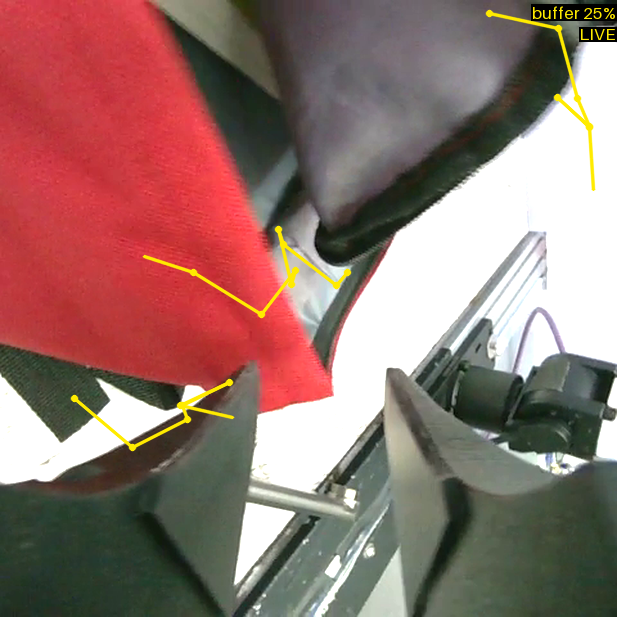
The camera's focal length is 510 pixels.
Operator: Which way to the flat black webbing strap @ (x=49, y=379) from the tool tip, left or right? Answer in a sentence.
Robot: To line up with the flat black webbing strap @ (x=49, y=379), the gripper must shift left.
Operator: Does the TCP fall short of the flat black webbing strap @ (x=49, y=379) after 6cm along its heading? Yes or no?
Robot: No
